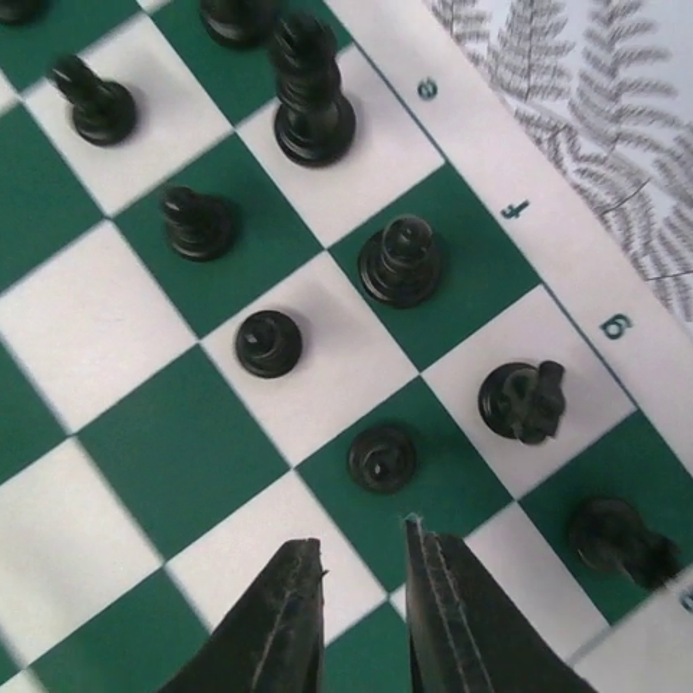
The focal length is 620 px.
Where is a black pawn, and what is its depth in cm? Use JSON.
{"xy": [98, 97], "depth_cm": 13.6}
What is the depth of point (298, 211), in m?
0.149
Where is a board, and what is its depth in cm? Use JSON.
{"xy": [35, 482], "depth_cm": 14.3}
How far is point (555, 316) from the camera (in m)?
0.148
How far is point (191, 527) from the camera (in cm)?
14.3
